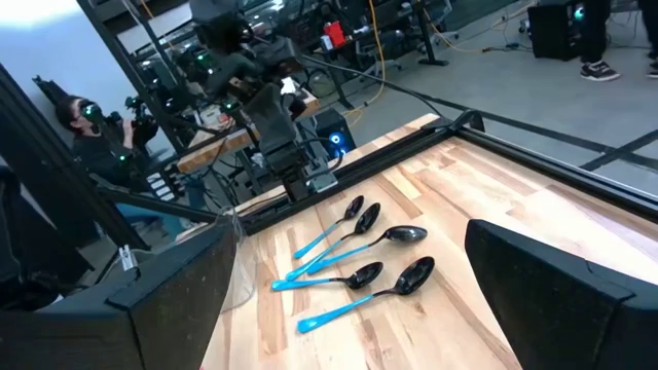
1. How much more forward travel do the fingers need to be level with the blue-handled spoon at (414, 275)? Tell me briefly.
Around 10.6 inches forward.
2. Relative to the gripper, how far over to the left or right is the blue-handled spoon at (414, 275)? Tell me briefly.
From here, 4.1 inches to the right.
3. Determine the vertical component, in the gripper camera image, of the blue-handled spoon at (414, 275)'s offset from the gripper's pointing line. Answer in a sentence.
Offset is 8.1 inches down.
